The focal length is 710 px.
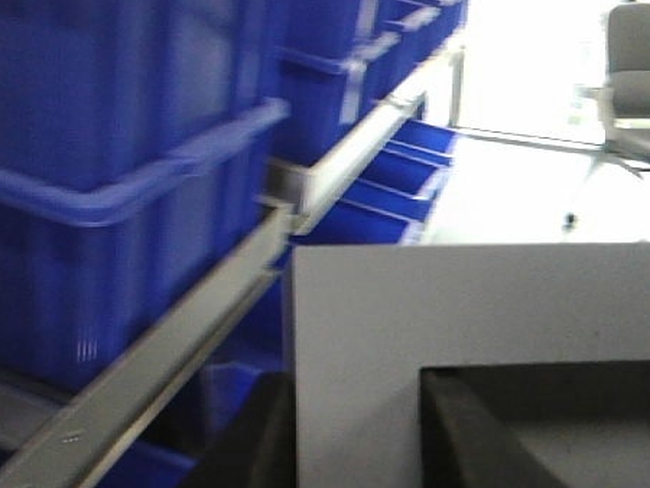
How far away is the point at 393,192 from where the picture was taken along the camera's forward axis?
2046mm

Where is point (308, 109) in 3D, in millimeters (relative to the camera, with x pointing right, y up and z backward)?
(-23, 194, -1019)

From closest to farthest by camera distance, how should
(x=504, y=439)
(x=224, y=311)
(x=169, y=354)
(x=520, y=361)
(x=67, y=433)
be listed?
(x=504, y=439) → (x=520, y=361) → (x=67, y=433) → (x=169, y=354) → (x=224, y=311)

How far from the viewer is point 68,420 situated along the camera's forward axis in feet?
1.659

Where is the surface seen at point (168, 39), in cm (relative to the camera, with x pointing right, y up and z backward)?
(-10.9, 14.3, -50.1)

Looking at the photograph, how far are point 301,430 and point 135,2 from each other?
1.294 ft

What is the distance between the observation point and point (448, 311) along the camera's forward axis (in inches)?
4.78

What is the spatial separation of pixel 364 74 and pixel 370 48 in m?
0.071

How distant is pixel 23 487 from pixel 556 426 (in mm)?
435

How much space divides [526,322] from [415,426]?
26 mm

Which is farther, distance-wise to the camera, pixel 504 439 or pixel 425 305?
pixel 425 305

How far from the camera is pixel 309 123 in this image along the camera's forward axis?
102.9 centimetres

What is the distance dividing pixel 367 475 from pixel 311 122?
934mm

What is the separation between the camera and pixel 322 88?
1.000 metres

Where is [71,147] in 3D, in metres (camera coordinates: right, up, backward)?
(-0.163, 0.062, -0.466)

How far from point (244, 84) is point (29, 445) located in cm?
35.7

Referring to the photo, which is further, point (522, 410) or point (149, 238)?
point (149, 238)

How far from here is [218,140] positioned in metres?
0.611

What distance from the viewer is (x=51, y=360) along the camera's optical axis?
54.6 cm

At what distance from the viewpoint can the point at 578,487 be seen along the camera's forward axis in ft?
0.415

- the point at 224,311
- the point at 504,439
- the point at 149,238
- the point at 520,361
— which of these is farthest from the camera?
the point at 224,311

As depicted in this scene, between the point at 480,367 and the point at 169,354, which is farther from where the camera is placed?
the point at 169,354

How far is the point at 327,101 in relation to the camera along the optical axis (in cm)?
101.2
